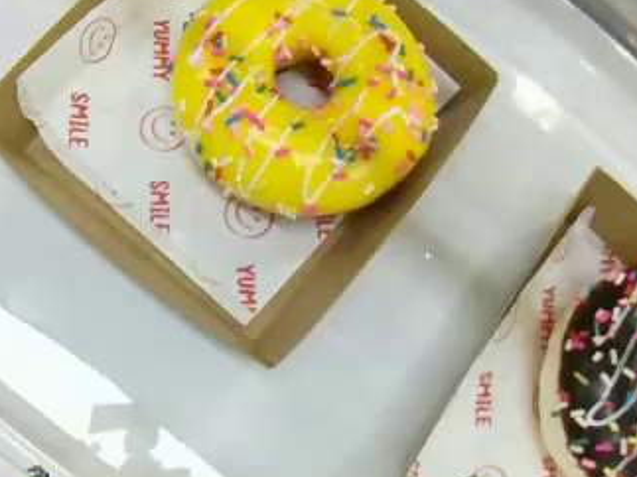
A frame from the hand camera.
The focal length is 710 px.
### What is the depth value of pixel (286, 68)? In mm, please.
Around 259 mm.

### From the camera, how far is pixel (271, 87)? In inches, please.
It's about 9.4 in away.

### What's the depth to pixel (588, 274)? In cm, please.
Roughly 26.8 cm.

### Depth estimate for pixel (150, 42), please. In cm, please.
About 26.2 cm.

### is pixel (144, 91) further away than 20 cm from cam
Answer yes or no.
yes

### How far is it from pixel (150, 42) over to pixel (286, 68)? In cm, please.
5.3 cm or so.

